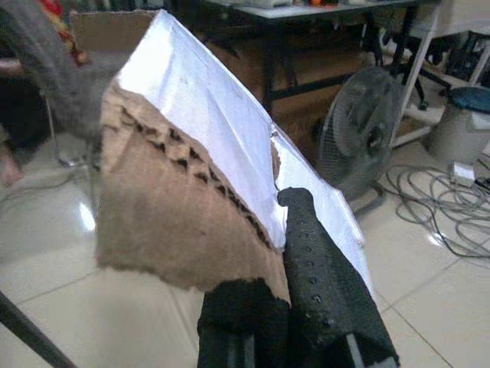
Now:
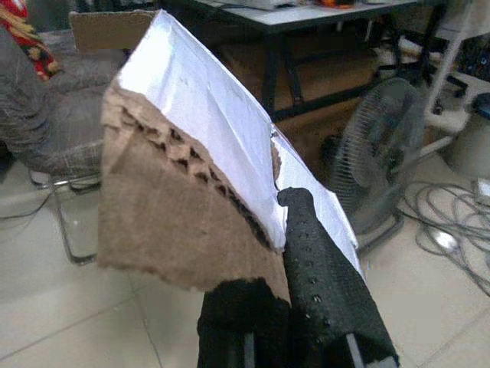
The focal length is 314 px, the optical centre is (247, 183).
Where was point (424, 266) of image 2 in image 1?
[402, 231]
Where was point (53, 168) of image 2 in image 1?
[90, 134]
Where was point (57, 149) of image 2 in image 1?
[94, 120]
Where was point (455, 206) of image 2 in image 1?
[432, 185]
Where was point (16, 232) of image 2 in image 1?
[48, 200]
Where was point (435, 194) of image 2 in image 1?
[415, 175]
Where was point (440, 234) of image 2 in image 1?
[418, 206]
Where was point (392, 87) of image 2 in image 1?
[371, 74]
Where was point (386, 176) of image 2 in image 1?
[367, 149]
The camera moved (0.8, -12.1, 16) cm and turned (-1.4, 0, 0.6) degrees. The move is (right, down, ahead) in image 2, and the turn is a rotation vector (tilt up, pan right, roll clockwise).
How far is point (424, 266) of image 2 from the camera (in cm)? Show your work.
In image 1: (402, 231)
Lens distortion: small
With the camera's turn undone = (402, 231) rotated by (1.4, 0, -0.6) degrees = (402, 222)
Parallax in y = 222 - 266 = -44 px
Pixels from centre = 222 - 183 = 39 px
Depth = (focal length * move down - pixels from centre * move ahead) / parallax = (314 * (-12.1) - 39 * 16) / (-44) = (-3799.4 - 624) / (-44) = -4423.4 / (-44) = 100.5 cm
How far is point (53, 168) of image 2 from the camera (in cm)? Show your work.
In image 1: (90, 134)
Lens distortion: small
With the camera's turn undone = (90, 134) rotated by (1.4, 0, -0.6) degrees = (89, 128)
Parallax in y = 128 - 168 = -40 px
Pixels from centre = 128 - 183 = -55 px
Depth = (focal length * move down - pixels from centre * move ahead) / parallax = (314 * (-12.1) - (-55) * 16) / (-40) = (-3799.4 - (-880)) / (-40) = -2919.4 / (-40) = 73.0 cm
